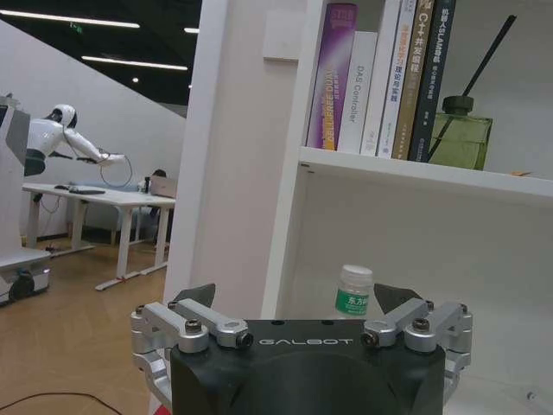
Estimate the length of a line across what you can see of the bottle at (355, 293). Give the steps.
True span ≈ 4.0 cm
Edges: (337, 290), (368, 296)
Apparent span = √((368 - 337)² + (296 - 290)²) = 32 px
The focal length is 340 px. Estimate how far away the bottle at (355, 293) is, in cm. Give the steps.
Distance = focal length · true span / apparent span = 340 · 4.0 / 32 = 42.5 cm
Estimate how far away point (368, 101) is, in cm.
45.1
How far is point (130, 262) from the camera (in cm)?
349.3
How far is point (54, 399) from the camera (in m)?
1.450
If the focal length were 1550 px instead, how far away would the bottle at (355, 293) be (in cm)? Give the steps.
Distance = focal length · true span / apparent span = 1550 · 4.0 / 32 = 193.8 cm
